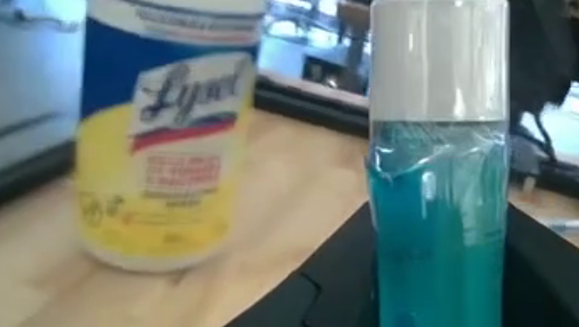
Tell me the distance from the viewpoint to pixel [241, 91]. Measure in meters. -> Roughly 0.363 m
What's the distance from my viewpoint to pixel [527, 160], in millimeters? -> Roughly 646 mm
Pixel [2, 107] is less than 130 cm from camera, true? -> No
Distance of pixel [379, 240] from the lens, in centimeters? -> Roughly 8.6 cm
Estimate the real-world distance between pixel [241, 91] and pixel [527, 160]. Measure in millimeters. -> Roughly 435 mm
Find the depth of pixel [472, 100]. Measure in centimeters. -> Roughly 8.0 cm
